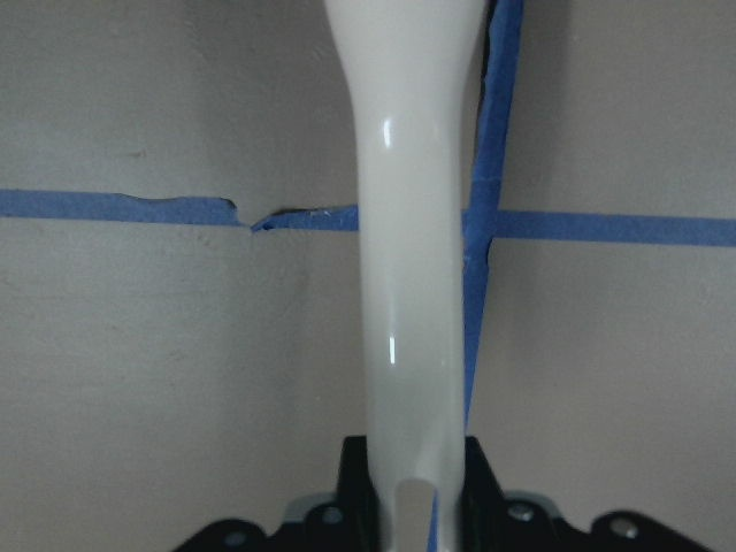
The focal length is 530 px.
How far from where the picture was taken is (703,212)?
0.178 metres

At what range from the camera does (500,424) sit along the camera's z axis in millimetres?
216

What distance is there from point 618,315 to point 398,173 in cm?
12.6

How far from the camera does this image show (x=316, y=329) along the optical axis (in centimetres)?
20.0

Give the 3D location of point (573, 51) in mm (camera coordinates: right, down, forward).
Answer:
(61, -68, 159)

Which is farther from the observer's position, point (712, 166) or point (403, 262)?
point (712, 166)

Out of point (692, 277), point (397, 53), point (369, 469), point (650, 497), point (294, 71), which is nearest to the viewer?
point (397, 53)

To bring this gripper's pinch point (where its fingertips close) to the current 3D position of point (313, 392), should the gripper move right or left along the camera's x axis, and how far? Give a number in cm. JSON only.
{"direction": "left", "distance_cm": 3.4}

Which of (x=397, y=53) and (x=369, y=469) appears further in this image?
(x=369, y=469)

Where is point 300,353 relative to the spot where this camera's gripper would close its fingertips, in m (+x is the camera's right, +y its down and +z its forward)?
(-0.039, -0.029, 0.044)

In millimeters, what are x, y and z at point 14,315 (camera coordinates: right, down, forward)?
(-134, 14, 201)

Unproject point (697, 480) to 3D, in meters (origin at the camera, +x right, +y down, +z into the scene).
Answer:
(0.139, 0.086, 0.225)

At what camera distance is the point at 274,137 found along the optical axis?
0.563 ft

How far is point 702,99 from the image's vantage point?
0.536 feet

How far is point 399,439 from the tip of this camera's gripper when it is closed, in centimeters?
4.9

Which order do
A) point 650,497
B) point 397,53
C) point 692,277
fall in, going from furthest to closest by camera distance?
point 650,497 > point 692,277 > point 397,53

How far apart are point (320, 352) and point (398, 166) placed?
0.112 metres

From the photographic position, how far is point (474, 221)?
0.181 metres

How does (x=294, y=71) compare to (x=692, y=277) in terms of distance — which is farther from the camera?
(x=692, y=277)

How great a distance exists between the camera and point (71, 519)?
0.245 m

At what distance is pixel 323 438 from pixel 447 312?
0.127 metres

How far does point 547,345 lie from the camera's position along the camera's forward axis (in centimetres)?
20.0

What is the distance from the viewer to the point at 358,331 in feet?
0.656

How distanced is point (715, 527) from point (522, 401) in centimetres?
11.6

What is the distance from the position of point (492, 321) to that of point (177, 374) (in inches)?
4.86

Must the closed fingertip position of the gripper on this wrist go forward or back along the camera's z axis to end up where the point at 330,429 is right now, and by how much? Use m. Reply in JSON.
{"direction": "forward", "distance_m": 0.059}

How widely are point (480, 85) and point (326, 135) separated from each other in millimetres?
50
